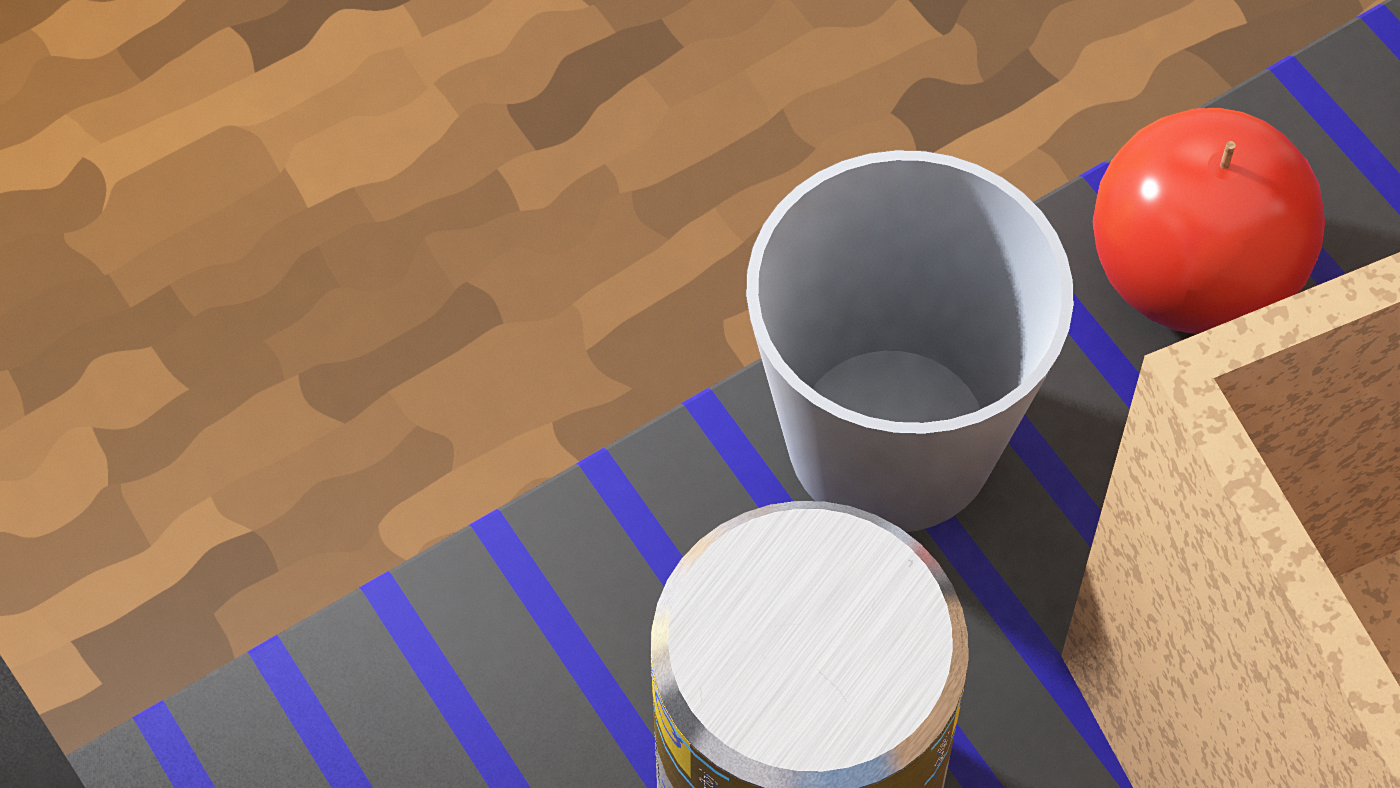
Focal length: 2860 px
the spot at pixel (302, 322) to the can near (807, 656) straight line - 1.2 meters.
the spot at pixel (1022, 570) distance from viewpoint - 0.8 meters.
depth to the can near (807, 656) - 0.7 meters.
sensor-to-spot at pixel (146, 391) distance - 1.8 meters.
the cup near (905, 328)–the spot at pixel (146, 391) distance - 1.1 meters.
